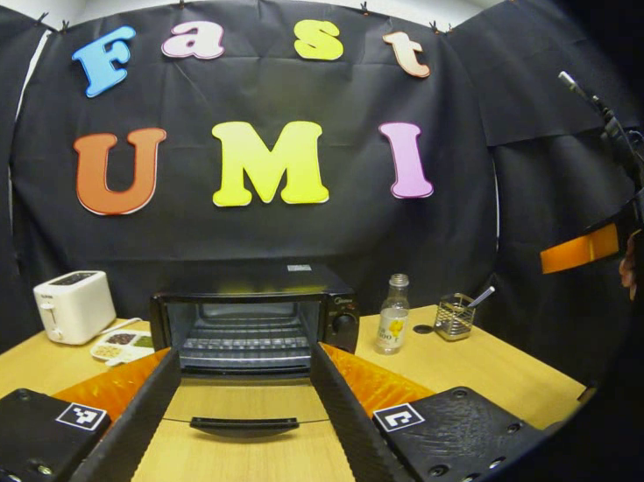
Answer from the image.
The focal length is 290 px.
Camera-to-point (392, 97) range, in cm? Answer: 87.5 cm
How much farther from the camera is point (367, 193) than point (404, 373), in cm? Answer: 38.9 cm
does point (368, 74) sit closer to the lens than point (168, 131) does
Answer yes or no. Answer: no
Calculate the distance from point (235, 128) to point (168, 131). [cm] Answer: 20.3 cm
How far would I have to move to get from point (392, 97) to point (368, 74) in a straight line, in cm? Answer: 12.5 cm
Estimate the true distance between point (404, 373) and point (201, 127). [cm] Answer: 87.1 cm
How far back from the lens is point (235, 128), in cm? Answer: 73.7 cm
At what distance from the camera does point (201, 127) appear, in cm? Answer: 70.7 cm
